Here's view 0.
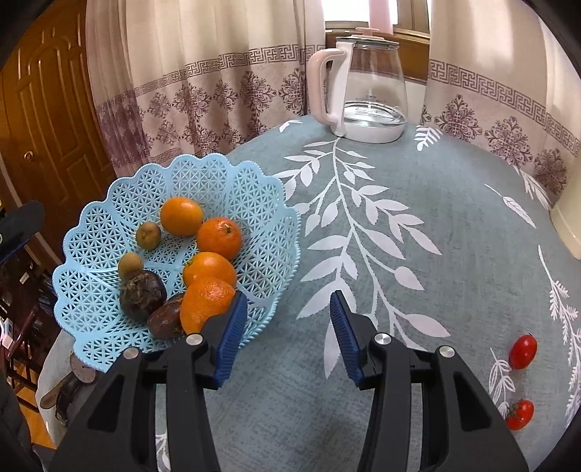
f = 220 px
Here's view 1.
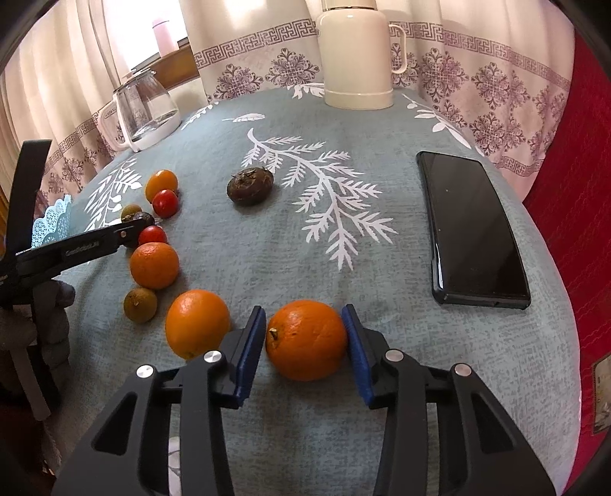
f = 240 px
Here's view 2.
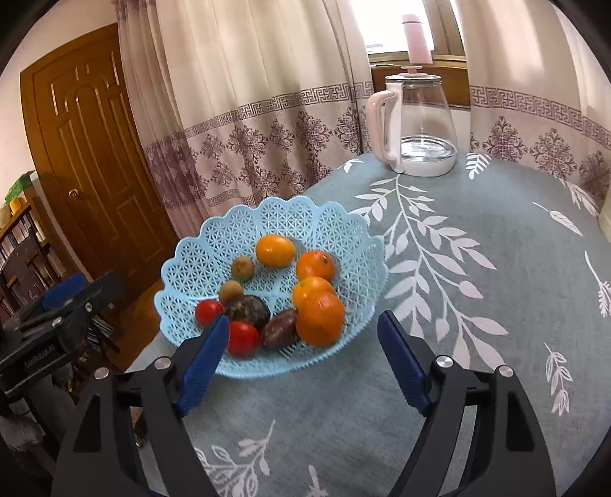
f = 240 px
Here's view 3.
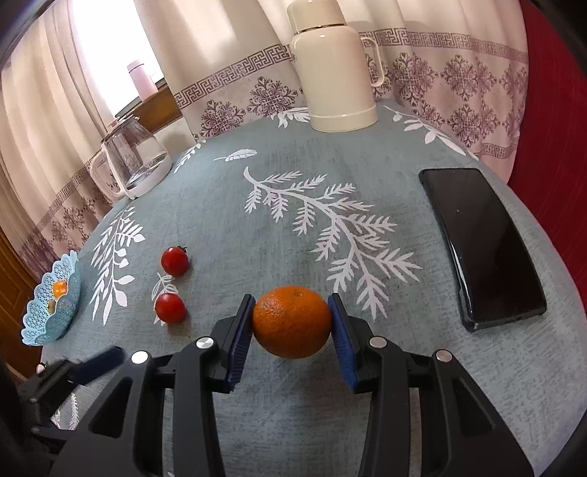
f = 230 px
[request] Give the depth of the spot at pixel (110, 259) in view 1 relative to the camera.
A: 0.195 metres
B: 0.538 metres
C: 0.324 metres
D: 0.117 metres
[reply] A
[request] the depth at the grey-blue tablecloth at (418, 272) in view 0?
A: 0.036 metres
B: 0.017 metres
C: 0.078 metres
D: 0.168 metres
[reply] D
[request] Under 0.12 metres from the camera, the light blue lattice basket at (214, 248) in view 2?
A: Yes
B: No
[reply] B
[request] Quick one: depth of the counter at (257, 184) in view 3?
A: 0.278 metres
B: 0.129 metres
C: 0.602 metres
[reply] A
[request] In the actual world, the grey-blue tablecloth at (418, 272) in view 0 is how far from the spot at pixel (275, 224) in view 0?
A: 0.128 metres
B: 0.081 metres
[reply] A
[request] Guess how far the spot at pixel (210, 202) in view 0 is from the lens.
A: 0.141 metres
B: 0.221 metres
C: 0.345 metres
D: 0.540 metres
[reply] B
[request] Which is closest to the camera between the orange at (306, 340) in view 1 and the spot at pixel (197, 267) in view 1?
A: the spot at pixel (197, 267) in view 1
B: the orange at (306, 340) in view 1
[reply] B
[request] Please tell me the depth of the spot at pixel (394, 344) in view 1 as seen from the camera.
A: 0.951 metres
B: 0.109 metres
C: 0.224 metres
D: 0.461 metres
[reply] B
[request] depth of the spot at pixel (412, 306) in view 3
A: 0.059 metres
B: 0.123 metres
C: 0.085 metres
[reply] B
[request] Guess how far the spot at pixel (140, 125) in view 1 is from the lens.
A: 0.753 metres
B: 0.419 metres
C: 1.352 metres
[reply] B
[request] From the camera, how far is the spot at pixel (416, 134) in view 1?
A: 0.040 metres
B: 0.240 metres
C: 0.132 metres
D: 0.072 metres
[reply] B
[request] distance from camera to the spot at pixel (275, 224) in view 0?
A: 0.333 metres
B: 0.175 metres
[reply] B
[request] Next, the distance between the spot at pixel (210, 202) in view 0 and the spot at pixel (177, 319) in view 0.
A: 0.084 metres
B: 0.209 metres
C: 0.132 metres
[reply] C
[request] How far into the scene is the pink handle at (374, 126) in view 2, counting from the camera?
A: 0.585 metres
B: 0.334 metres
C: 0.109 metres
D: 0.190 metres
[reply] B
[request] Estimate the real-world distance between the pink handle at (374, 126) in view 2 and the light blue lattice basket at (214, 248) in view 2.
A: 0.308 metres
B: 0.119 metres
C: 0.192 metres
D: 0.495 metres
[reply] A
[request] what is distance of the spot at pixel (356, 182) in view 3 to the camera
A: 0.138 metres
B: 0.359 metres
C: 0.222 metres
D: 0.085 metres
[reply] C
